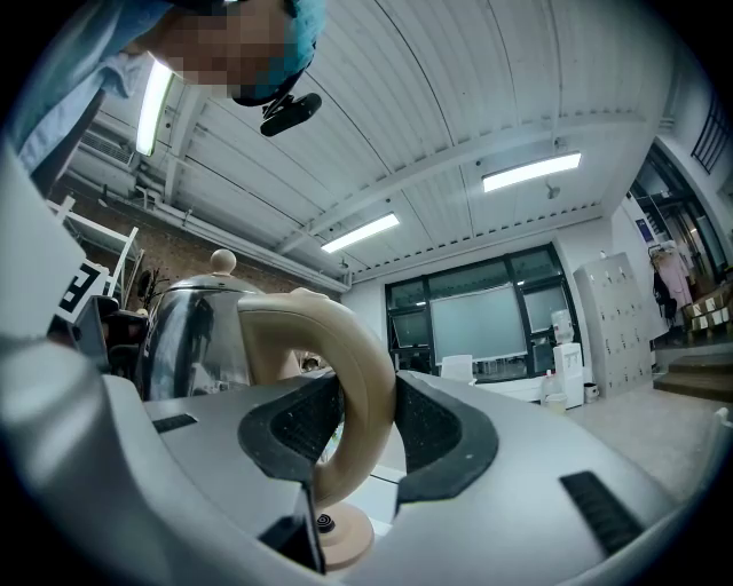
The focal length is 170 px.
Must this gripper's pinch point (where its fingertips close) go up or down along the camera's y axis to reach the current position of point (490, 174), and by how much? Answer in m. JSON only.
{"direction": "up", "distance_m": 1.985}

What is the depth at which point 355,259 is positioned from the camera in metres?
6.750

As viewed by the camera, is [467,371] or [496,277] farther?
[496,277]

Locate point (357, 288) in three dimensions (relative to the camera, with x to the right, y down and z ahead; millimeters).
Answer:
(-260, 387, 7896)

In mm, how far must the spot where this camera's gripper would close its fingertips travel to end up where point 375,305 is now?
7100

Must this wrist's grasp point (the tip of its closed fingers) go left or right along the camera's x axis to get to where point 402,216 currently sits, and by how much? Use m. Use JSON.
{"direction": "right", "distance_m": 1.083}

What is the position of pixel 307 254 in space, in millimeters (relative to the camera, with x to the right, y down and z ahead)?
(-2089, -965, 6256)

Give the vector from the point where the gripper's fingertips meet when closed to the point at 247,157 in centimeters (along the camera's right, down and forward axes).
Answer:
(-232.9, -254.5, 256.3)

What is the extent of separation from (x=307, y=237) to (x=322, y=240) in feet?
2.547

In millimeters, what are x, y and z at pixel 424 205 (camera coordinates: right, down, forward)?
(1567, -1937, 4133)

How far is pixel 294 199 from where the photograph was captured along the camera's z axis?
3.907 metres

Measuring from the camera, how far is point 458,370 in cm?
374.4

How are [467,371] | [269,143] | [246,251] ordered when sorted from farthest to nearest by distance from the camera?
[246,251], [467,371], [269,143]

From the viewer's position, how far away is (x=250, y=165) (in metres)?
2.852

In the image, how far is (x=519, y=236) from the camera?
4396 millimetres

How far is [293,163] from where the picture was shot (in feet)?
9.779

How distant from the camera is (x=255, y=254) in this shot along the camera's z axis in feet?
15.560

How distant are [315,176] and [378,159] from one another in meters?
1.378

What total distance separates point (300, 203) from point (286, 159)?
124.1 centimetres

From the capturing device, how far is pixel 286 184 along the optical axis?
347.2 cm

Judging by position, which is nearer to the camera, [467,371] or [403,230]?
[467,371]

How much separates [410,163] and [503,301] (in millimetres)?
5136

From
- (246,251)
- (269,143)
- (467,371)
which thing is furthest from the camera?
(246,251)

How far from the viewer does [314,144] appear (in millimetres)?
2667

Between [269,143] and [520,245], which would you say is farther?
[520,245]

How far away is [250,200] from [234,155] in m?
1.353

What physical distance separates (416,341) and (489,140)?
6.327m
